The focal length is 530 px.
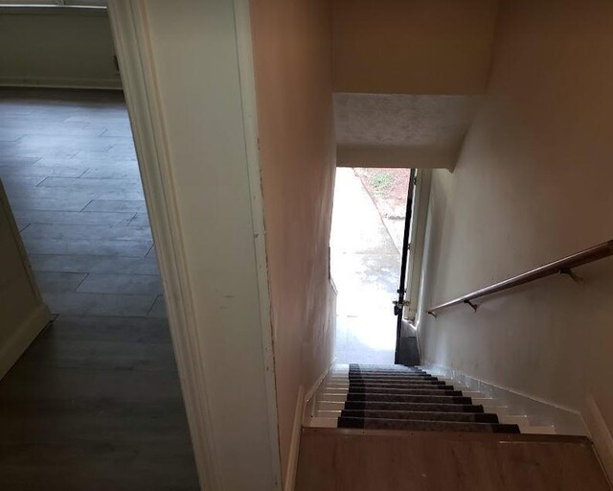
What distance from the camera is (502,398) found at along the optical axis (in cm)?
270

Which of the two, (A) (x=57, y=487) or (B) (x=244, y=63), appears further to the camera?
(A) (x=57, y=487)

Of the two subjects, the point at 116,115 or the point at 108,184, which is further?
the point at 116,115

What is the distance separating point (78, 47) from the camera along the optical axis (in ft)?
17.9

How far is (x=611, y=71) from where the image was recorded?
67.5 inches

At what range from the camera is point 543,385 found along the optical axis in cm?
220

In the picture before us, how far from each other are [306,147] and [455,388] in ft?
6.99

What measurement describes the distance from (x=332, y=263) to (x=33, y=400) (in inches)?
227

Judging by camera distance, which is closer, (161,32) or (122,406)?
(161,32)

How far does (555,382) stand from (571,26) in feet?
4.60

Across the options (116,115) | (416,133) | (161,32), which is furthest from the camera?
(116,115)

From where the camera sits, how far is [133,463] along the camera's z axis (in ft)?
5.91

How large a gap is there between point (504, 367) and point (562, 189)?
106 cm

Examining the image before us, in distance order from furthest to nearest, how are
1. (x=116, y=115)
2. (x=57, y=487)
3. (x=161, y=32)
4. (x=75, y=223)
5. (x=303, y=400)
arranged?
1. (x=116, y=115)
2. (x=75, y=223)
3. (x=303, y=400)
4. (x=57, y=487)
5. (x=161, y=32)

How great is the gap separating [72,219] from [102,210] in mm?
190

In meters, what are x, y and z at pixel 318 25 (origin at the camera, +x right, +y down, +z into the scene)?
(0.05, -0.95, 2.29)

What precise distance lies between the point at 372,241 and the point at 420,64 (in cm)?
507

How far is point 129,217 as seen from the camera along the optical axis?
3.30m

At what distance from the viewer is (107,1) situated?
81 centimetres

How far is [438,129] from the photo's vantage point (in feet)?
13.2

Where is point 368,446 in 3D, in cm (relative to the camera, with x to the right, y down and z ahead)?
(22, 71, 187)

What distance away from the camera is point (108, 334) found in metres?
2.37

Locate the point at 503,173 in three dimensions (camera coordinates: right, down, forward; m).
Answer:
(1.08, -0.40, 2.90)
